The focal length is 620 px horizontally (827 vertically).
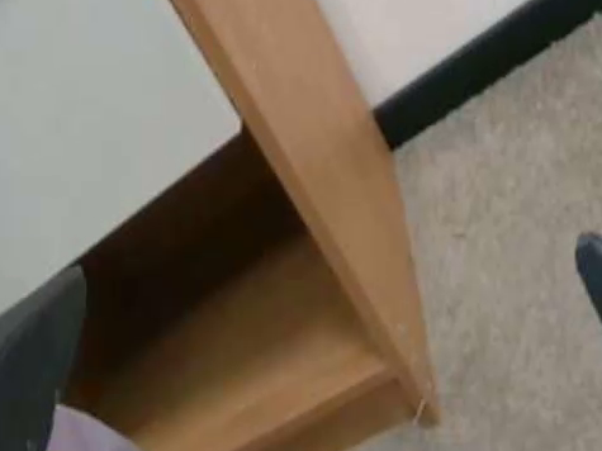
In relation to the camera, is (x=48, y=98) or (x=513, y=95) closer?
(x=48, y=98)

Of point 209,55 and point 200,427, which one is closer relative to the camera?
point 209,55

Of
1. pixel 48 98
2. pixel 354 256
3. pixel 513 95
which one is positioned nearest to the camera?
pixel 48 98

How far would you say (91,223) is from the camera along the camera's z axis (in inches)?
17.04

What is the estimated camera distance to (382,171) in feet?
2.333

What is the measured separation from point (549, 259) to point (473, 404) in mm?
135

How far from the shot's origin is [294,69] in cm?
52.7

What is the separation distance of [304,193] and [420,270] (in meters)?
0.275

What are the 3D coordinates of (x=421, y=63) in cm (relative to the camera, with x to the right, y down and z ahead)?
(14.7, -15.0, 75.8)

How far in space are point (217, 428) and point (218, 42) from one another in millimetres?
333

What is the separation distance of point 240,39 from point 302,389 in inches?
10.54

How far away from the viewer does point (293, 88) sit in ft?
1.642

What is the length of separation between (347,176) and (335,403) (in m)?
0.155

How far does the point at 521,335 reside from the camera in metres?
0.577

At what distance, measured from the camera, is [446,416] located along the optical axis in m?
0.574

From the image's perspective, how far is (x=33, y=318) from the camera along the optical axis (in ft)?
0.340

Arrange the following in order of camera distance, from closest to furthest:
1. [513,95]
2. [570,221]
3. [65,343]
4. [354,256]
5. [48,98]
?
[65,343]
[48,98]
[354,256]
[570,221]
[513,95]

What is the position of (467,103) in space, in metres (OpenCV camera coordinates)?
(0.209, -0.117, 0.783)

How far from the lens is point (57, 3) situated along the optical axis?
0.356 metres

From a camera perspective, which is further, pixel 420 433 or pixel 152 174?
pixel 420 433

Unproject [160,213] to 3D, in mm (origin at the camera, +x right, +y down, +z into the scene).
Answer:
(-190, -13, 825)

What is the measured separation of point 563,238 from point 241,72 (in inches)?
14.53

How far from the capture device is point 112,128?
0.399m
